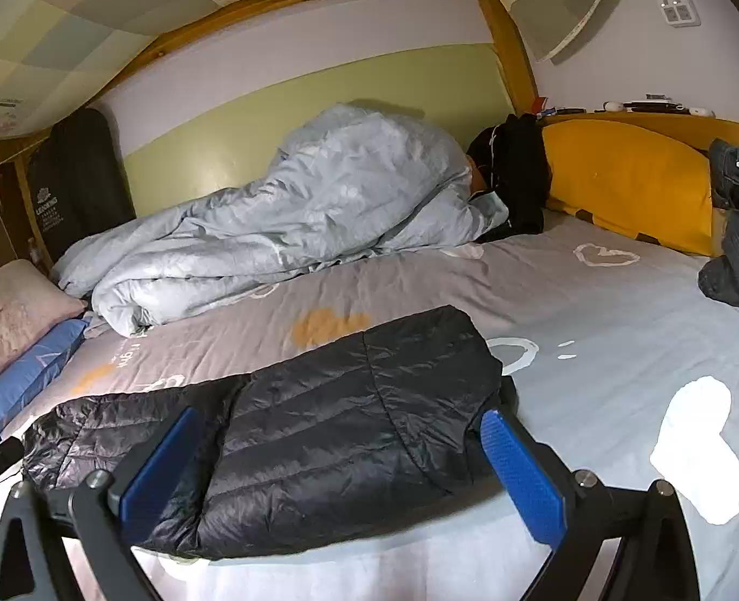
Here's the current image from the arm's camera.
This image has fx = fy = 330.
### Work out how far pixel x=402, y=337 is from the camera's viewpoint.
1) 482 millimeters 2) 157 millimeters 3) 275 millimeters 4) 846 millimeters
3

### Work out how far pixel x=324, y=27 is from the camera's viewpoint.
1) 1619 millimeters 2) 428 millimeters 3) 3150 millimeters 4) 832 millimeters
4

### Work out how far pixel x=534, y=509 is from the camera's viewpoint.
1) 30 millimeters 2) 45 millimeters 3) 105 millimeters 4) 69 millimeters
4

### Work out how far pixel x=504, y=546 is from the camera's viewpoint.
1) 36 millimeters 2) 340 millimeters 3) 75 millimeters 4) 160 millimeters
4

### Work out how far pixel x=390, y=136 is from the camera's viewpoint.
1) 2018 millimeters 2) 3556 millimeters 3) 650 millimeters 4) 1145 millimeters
3

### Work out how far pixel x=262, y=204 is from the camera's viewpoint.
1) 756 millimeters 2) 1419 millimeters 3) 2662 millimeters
1

